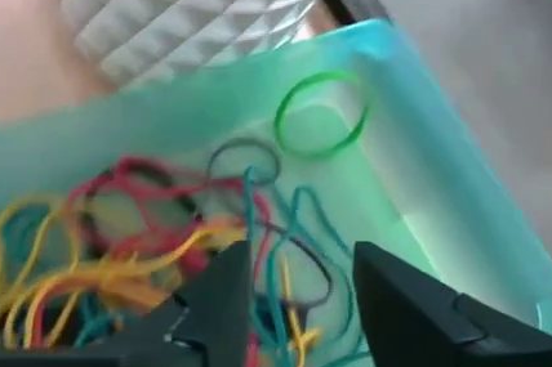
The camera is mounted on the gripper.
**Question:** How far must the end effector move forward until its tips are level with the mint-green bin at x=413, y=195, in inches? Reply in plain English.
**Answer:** The forward offset of the mint-green bin at x=413, y=195 from the gripper's fingertips along the tool axis is 6.2 inches.

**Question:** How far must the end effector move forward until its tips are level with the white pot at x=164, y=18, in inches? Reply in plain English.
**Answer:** The forward offset of the white pot at x=164, y=18 from the gripper's fingertips along the tool axis is 3.2 inches.

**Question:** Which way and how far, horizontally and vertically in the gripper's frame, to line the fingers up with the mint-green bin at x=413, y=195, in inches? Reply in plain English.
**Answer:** Aligning the claw with the mint-green bin at x=413, y=195 in the gripper's own frame takes 3.1 inches to the right and 1.6 inches down.

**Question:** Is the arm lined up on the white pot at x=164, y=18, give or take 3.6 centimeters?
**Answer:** No

